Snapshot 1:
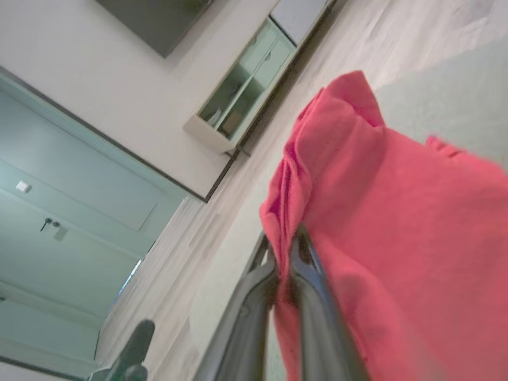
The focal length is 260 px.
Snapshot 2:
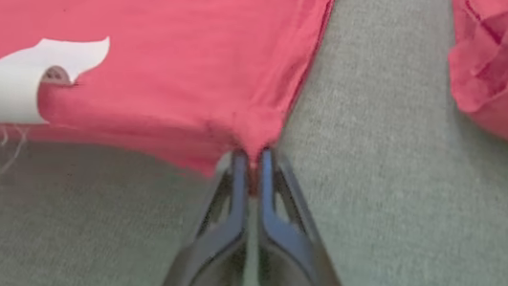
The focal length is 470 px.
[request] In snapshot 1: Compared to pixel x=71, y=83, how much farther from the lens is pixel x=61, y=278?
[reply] 0.70 m.
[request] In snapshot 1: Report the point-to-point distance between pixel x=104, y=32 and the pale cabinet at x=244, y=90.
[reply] 0.99 m.
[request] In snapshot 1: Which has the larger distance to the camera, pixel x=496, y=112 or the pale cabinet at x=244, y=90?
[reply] The pale cabinet at x=244, y=90.
